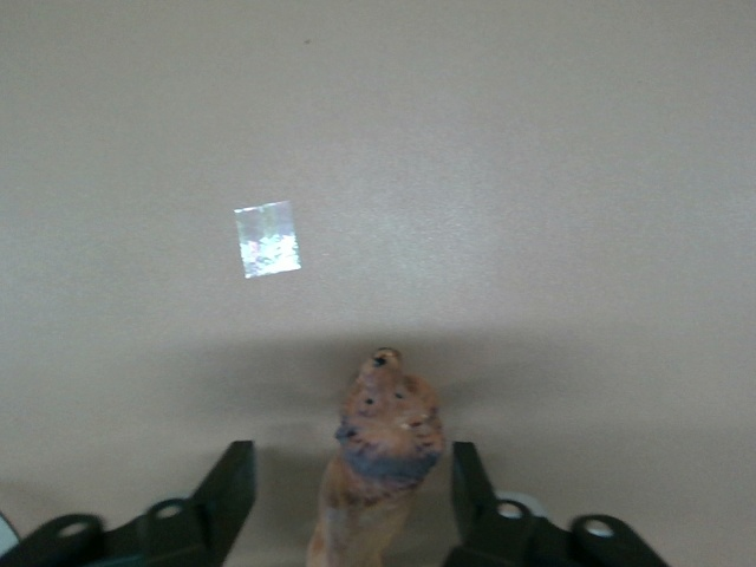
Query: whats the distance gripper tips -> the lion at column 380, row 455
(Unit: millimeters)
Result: 35
